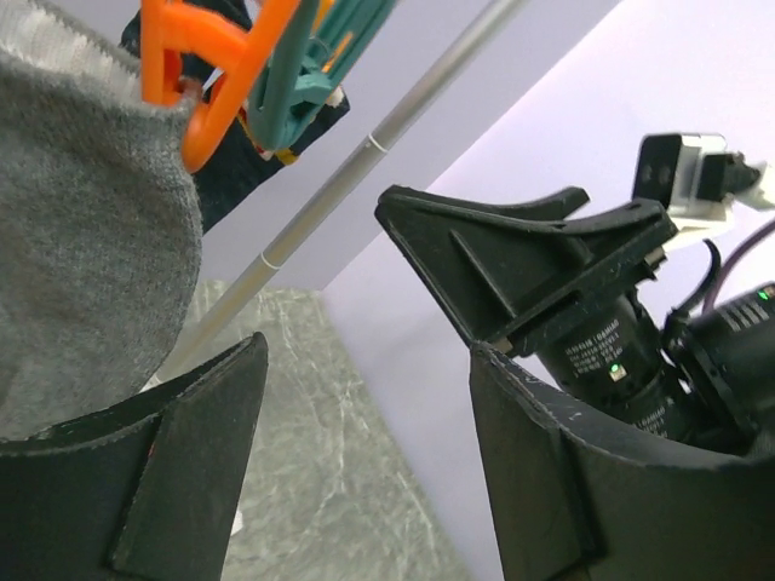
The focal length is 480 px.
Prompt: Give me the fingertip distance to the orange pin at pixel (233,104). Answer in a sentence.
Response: The gap is 8.4cm.

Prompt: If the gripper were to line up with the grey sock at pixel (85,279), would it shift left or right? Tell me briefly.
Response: Left, that's it.

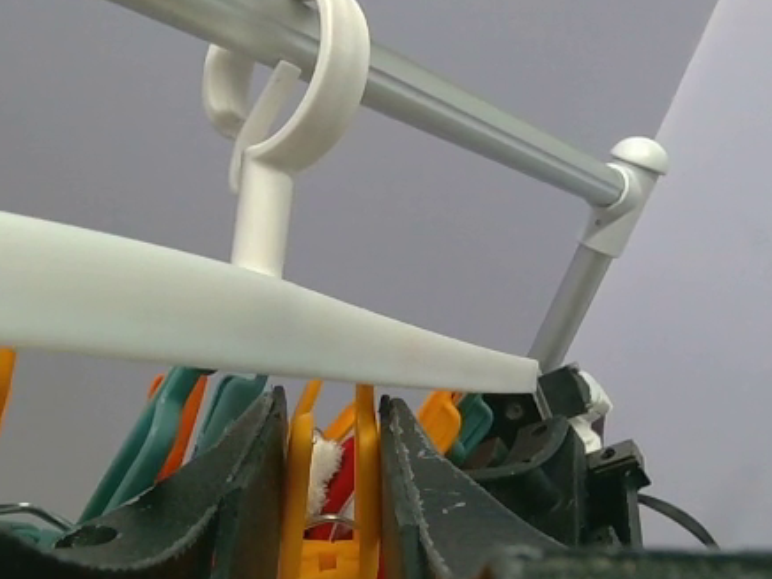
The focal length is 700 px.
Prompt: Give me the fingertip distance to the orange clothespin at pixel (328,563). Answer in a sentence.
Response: The gap is 3.2cm.

